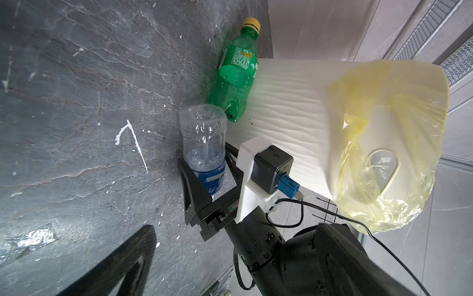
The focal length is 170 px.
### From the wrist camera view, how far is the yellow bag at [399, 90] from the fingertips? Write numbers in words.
Twenty-six centimetres.

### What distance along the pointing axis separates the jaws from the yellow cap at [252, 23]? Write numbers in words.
Twenty-seven centimetres.

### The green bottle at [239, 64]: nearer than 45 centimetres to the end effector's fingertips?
Yes.

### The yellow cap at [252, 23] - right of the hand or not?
Yes.

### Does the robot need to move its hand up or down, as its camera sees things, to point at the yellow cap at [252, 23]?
Up.

